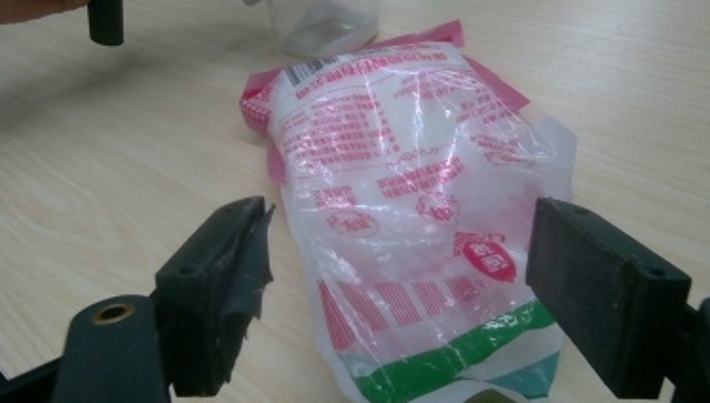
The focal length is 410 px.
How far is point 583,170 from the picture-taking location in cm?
21.4

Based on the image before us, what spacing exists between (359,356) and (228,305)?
0.185ft

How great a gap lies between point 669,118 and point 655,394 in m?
0.223

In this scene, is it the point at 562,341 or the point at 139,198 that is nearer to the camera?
the point at 562,341

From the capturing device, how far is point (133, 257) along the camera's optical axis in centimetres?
20.5

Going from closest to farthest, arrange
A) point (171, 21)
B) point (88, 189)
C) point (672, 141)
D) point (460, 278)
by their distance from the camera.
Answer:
point (460, 278) → point (672, 141) → point (88, 189) → point (171, 21)

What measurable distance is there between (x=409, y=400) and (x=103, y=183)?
22.2 cm

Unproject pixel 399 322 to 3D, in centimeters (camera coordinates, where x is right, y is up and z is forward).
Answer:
(1.4, -3.7, 12.9)

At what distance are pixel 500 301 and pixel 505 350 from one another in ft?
0.055

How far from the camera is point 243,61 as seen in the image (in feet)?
1.077

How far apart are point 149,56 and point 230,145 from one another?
6.46 inches

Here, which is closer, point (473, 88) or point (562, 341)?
point (562, 341)

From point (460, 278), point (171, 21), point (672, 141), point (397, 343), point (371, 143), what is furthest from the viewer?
point (171, 21)

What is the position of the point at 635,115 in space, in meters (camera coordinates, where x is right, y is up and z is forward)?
(0.165, 0.051, 0.239)

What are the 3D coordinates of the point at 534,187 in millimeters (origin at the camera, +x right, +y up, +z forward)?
(71, 6, 163)

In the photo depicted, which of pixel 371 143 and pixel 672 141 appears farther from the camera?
pixel 672 141

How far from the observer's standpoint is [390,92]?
201 millimetres

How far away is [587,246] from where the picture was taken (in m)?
0.078

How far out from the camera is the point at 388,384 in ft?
0.369

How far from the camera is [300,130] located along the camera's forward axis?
0.191m

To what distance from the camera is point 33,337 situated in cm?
18.1

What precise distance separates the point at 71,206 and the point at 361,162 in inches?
6.83

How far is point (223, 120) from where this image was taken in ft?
0.905
